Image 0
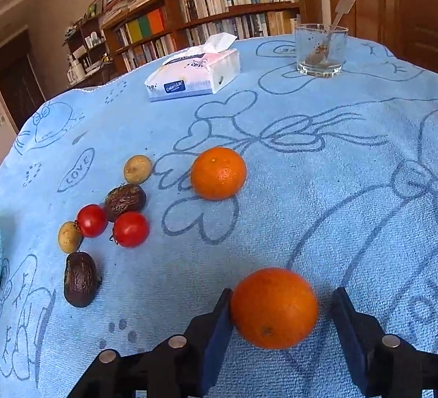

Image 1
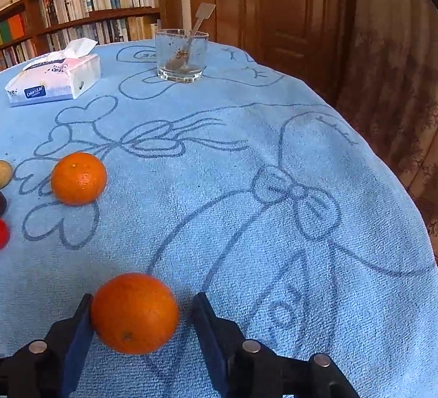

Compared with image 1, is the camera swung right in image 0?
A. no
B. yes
A
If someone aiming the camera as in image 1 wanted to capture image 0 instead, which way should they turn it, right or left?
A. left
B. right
A
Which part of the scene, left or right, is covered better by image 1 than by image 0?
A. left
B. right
B
